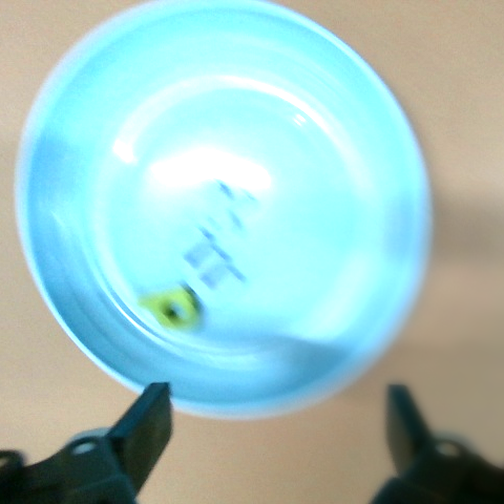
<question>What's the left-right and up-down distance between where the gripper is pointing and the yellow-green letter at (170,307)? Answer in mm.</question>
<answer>Left: 62 millimeters / up: 29 millimeters</answer>
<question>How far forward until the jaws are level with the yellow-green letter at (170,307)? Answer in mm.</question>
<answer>60 millimeters</answer>
